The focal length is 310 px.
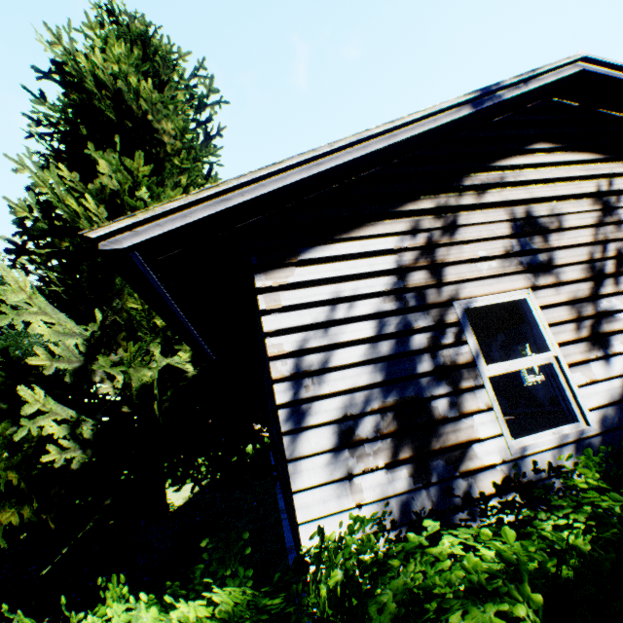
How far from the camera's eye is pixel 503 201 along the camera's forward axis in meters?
4.09

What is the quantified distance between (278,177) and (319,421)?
93.0 inches

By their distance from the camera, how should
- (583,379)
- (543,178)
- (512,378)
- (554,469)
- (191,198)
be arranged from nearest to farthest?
(554,469) < (191,198) < (583,379) < (543,178) < (512,378)

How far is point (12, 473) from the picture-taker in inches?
207

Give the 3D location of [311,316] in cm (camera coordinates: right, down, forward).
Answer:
(0, 5, 317)

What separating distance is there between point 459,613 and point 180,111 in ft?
54.5

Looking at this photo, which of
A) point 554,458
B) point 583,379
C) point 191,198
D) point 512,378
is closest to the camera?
point 191,198

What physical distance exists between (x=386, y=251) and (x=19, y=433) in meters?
6.49

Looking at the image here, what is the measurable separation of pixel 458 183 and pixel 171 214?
3.53m

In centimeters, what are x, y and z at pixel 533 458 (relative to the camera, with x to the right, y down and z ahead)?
(214, 141, 299)

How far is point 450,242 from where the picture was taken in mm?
3742

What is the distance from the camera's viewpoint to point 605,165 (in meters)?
4.64

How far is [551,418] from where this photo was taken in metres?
10.1

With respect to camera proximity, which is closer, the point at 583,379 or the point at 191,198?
the point at 191,198

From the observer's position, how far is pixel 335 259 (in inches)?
136

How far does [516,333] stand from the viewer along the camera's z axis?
12.3m

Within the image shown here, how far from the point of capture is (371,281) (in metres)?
3.41

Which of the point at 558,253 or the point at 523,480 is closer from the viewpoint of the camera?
the point at 523,480

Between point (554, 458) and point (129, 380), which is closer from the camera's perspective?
point (554, 458)

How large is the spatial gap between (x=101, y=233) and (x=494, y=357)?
49.1 feet

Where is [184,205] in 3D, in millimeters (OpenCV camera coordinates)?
(-1119, -930, 2744)

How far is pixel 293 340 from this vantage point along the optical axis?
3.06m

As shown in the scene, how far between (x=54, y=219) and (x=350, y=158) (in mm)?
7957
